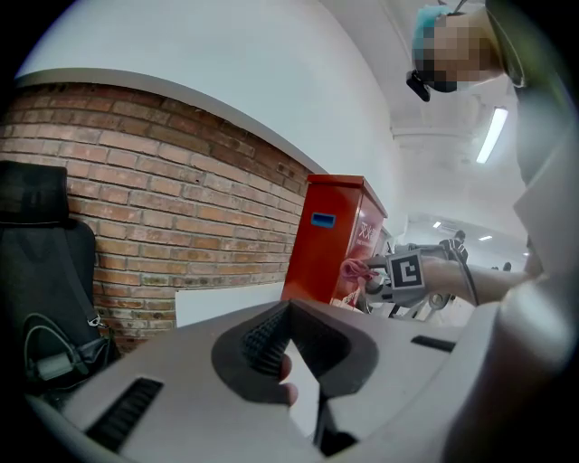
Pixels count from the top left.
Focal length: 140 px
**Question:** Tell me how far it is between the surface at (361, 305) and the surface at (191, 300). No need to be exact.
**Answer:** 44 in.

**Question:** Depth to the surface at (298, 209), please. No need to be exact.
**Answer:** 31 in.

**Question:** Estimate how far from the lens the surface at (270, 133) is. No need to be exact.
**Answer:** 17 in.

**Question:** Is the surface at (361, 305) more remote from the camera than the surface at (210, 177)?
**Answer:** Yes.

**Question:** Of the surface at (410, 192) and the surface at (204, 316), is the latter farther from the camera?
**Answer:** No.

**Question:** Need depth of the surface at (191, 300) from the camera. No need to be exact.
**Answer:** 17 in.

